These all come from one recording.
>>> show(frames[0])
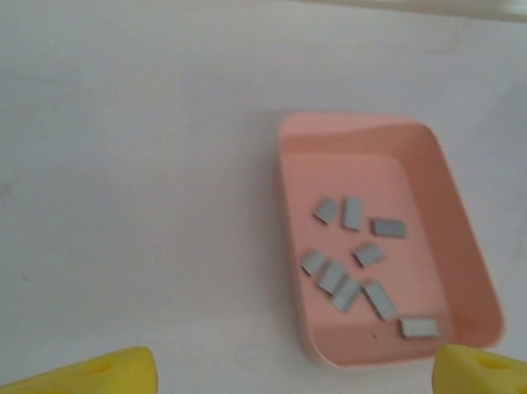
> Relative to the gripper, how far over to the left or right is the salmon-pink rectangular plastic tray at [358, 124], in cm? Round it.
right by 5 cm
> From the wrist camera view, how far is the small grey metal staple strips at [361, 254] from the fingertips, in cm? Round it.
~20 cm
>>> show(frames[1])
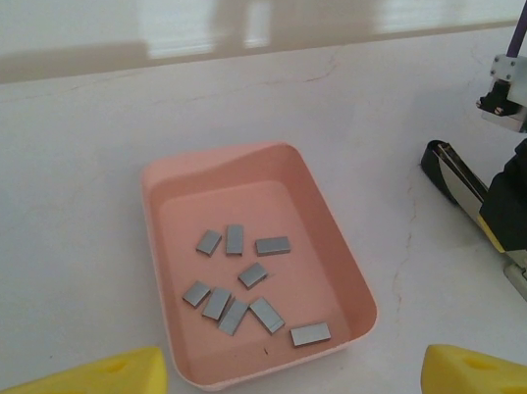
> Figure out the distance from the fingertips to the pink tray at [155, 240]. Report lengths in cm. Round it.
~21 cm
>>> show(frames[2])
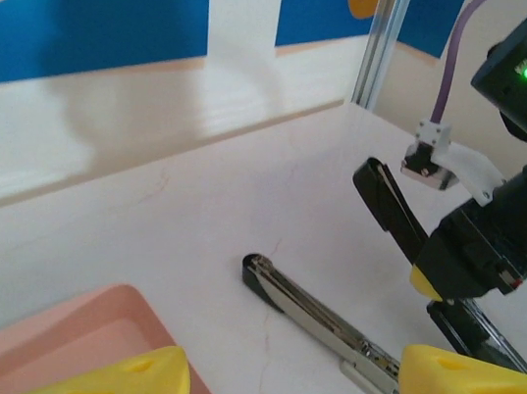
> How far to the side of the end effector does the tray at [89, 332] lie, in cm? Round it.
left by 17 cm
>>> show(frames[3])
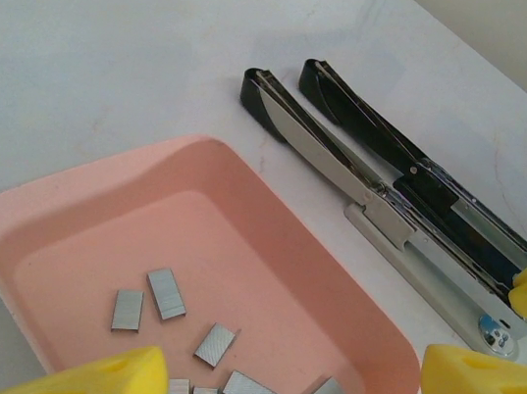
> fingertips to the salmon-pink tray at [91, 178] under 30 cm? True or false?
true
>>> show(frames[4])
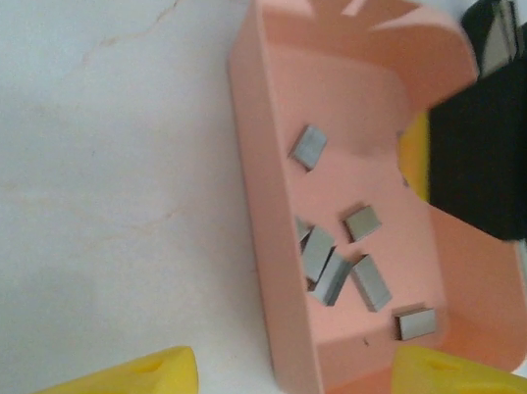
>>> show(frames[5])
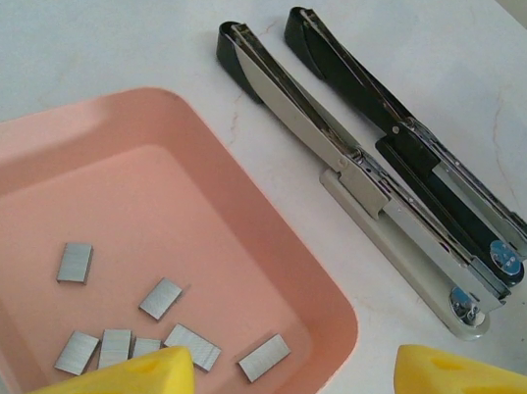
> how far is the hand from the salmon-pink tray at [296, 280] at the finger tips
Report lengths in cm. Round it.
~12 cm
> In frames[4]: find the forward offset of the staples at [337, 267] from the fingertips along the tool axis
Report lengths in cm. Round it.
~9 cm
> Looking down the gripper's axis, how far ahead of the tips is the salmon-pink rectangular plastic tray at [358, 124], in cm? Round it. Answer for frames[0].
~24 cm
